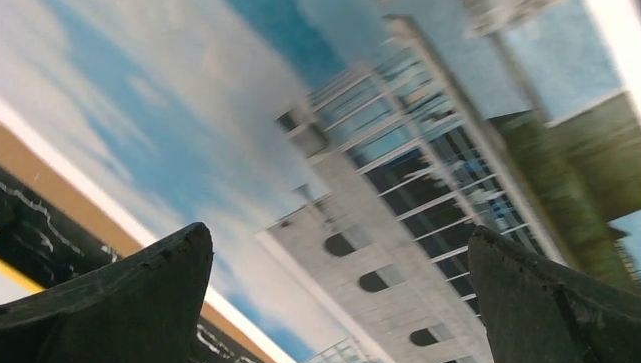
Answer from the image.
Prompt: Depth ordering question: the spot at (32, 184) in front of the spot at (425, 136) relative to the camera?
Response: No.

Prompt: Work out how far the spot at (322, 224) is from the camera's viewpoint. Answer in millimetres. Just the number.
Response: 254

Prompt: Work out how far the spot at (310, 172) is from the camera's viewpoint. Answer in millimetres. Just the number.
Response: 235

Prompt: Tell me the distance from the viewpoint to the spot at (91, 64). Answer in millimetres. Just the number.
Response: 227

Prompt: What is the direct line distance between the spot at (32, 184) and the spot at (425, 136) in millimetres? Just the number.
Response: 250

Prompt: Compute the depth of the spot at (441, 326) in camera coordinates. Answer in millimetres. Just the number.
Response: 281

